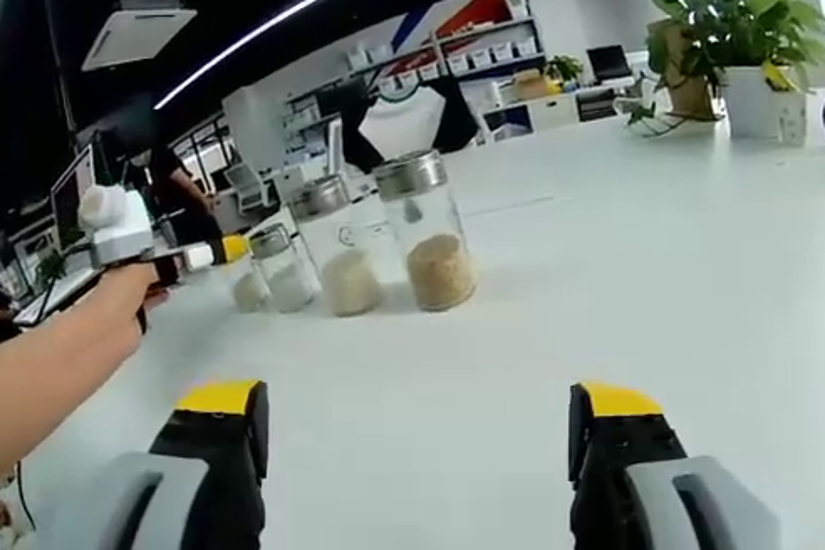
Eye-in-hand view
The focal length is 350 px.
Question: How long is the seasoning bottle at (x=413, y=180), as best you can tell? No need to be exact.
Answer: About 12 cm.

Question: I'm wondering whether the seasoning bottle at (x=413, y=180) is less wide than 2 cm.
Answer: No.

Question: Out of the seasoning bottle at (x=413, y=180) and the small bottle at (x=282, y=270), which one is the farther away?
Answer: The small bottle is the more distant one.

